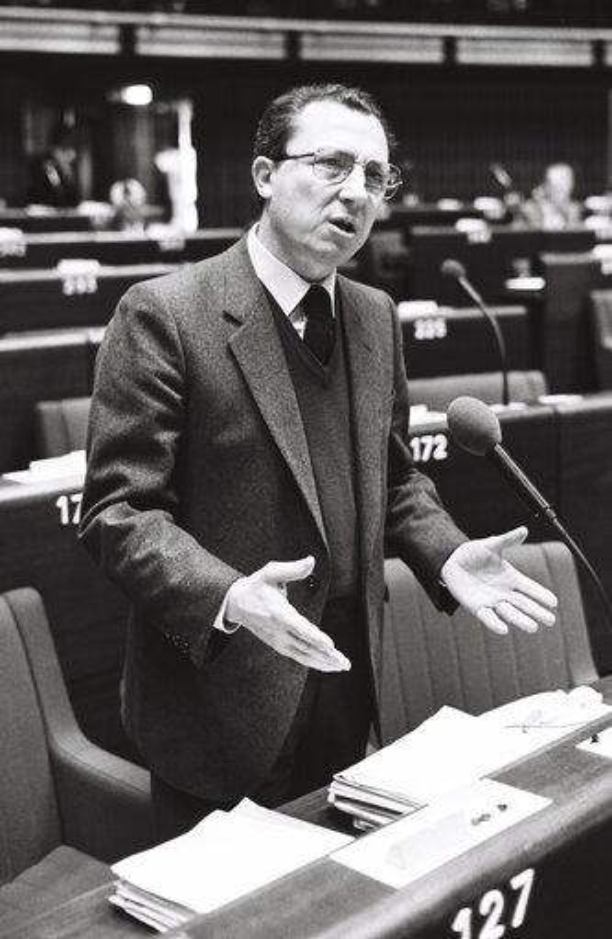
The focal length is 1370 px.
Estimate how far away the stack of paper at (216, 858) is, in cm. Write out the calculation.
Edges: (109, 900), (351, 838)
Physical size ≈ 23.1 cm
Size in pixels = √((351 - 109)² + (900 - 838)²) = 250 px
Depth = focal length × physical size / size in pixels = 1370 × 23.1 / 250 = 126.6 cm
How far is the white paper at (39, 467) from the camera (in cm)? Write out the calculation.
Edges: (2, 475), (86, 463)
Physical size ≈ 17.5 cm
Size in pixels = √((86 - 2)² + (475 - 463)²) = 85 px
Depth = focal length × physical size / size in pixels = 1370 × 17.5 / 85 = 282.1 cm
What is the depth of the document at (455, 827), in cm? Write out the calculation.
Edges: (333, 859), (550, 801)
Physical size ≈ 18.6 cm
Size in pixels = √((550 - 333)² + (859 - 801)²) = 225 px
Depth = focal length × physical size / size in pixels = 1370 × 18.6 / 225 = 113.3 cm
